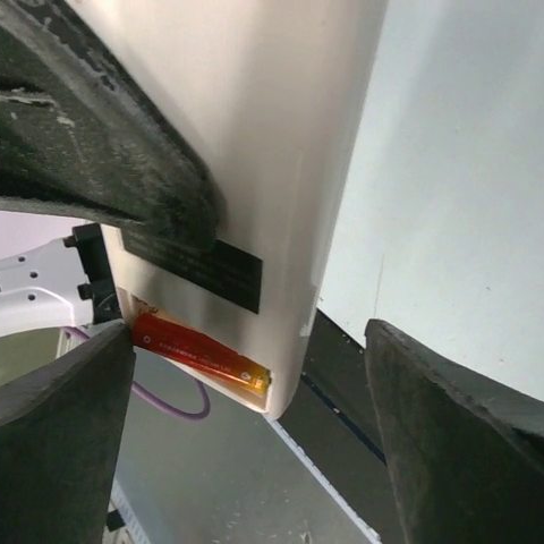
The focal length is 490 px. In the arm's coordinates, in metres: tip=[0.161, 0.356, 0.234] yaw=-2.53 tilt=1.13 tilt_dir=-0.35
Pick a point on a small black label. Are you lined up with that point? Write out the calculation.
Small black label: pixel (224, 269)
Where the gripper would land if it went straight down: (532, 291)
Gap right in the picture: about 0.038 m (as if seen from straight overhead; perspective puts the point's pixel left of the landing spot)
Gap up in the picture: about 0.021 m
Picture right, in the arm's axes = (cos(yaw), sin(yaw)) = (cos(-2.53), sin(-2.53)) = (-0.819, -0.574)
Picture up, in the arm's axes = (-sin(yaw), cos(yaw)) = (0.574, -0.819)
Move = gap right * picture right + gap up * picture up = 0.038 * (-0.819, -0.574) + 0.021 * (0.574, -0.819) = (-0.019, -0.039) m
Target = tip + move = (0.161, 0.356) + (-0.019, -0.039) = (0.142, 0.317) m
Length of the move = sqrt((-0.019)^2 + (-0.039)^2) = 0.043 m
Lined up (within 0.02 m)? 0.043 >= 0.02, so no
